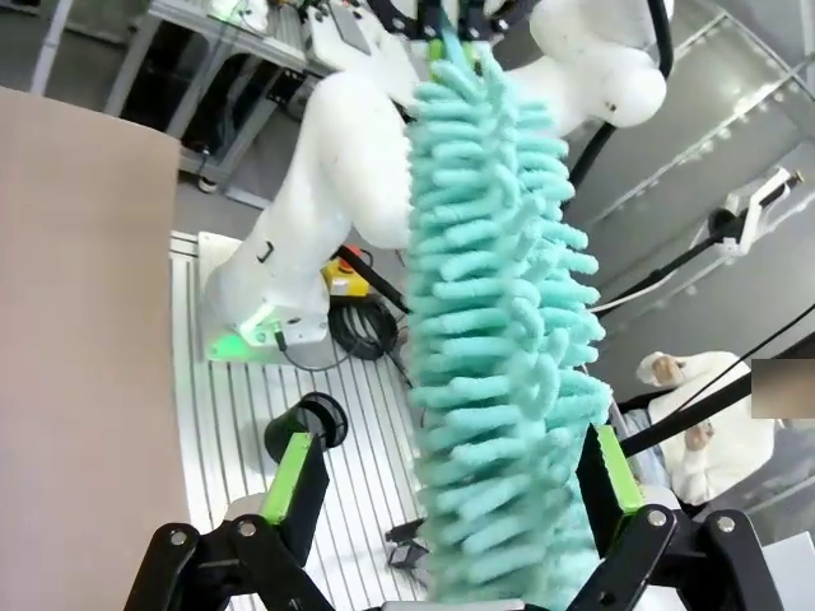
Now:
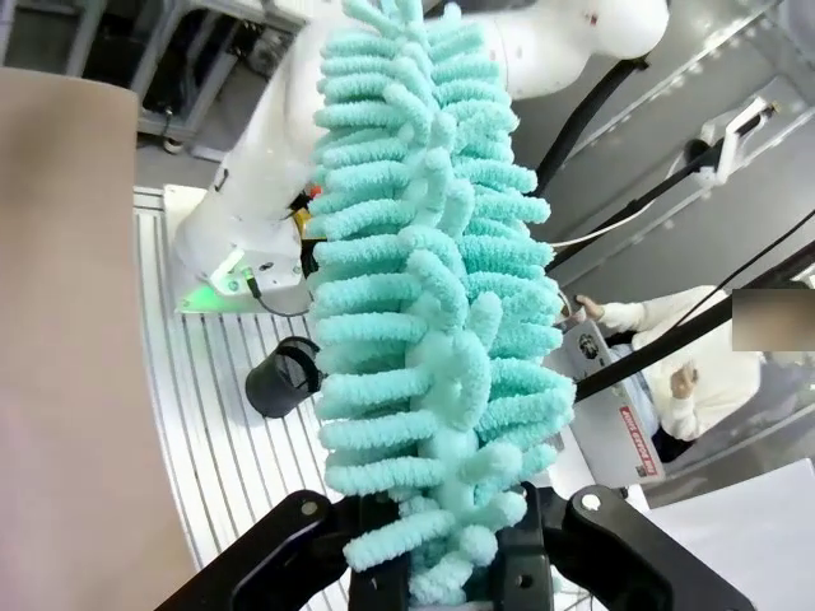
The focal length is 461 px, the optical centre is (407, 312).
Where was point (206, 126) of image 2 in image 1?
[241, 168]
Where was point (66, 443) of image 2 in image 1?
[90, 477]
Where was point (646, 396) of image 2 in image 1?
[658, 461]
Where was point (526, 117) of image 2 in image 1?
hidden
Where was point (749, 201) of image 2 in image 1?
[771, 269]
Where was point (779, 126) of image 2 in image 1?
[803, 194]
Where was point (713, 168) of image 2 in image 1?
[736, 239]
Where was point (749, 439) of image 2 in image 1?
[764, 503]
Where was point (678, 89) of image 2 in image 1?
[706, 154]
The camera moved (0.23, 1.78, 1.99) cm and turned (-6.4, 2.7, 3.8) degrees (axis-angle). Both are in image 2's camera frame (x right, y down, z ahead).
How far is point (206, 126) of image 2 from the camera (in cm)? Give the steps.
Same point in image 1: (241, 168)
Lens distortion: too large to triangulate
Estimated depth ≈ 181.0 cm
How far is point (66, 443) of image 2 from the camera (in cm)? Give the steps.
Same point in image 1: (90, 477)
Lens distortion: too large to triangulate
Estimated depth ≈ 30.5 cm
